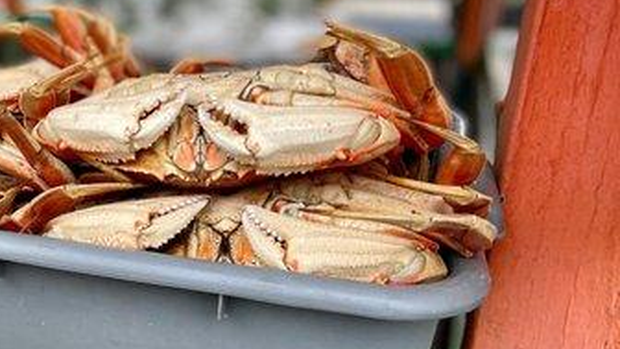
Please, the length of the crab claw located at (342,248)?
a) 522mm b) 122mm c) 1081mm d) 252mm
b)
